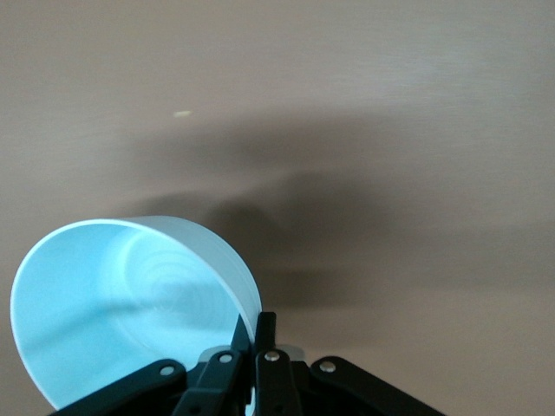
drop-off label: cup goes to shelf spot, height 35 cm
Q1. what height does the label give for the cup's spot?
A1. the label says 35 cm.

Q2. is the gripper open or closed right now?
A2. it looks closed, with the black fingers together at the rim of the cup.

Q3. Camera distance of the blue bowl near (114, 303) in inches?
A3. About 7.6 in from the camera.

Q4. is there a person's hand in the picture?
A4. no, there isn't

Q5. How far away does pixel (389, 98) sit from the point where this was shot in inches?
A5. Pixel (389, 98) sits about 7.0 in away.

Q6. Any idea how far pixel (349, 65) is from the blue bowl near (114, 303) in inches?
A6. approx 7.4 in

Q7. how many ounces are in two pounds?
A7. 32 ounces

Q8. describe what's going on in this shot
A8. a black gripper with silver screws is at the bottom of the view, right at the rim of a light blue cup. the cup is tipped so you can see inside it, and it looks empty. behind it is a plain brownish-grey surface with soft dark shadows and one small pale mark.

